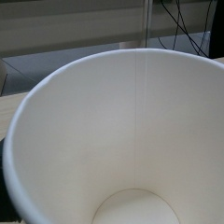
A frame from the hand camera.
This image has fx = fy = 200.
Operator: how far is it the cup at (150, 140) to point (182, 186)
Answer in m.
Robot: 0.039
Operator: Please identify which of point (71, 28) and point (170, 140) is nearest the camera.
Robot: point (170, 140)
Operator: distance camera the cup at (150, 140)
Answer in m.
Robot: 0.148
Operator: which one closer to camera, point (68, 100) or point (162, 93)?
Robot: point (68, 100)
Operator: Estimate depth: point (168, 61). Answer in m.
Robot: 0.107
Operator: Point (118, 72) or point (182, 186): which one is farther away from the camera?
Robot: point (182, 186)
